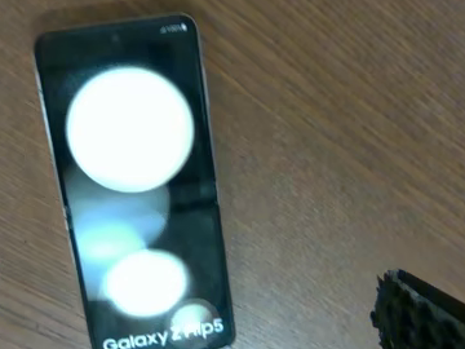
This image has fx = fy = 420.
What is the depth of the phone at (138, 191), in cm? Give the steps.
Real span: about 7.0 cm
Edges: (62, 202), (214, 181)
Apparent span = sqrt((214 - 62)^2 + (202 - 181)^2) = 153 px
Distance from the camera = focal length * real span / apparent span = 420 * 7.0 / 153 = 19.2 cm
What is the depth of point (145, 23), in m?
0.183
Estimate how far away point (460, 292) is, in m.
0.230
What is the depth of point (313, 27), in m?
0.199
